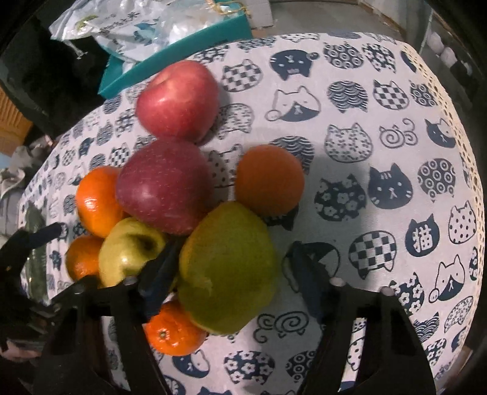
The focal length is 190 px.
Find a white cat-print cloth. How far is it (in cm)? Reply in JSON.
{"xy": [380, 151], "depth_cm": 11.4}
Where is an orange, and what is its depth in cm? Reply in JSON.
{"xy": [269, 179], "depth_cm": 10.2}
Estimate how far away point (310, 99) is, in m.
0.14
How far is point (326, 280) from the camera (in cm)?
7.1
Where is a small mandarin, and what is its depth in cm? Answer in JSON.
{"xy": [173, 331], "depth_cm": 9.7}
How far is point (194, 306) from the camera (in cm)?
8.6
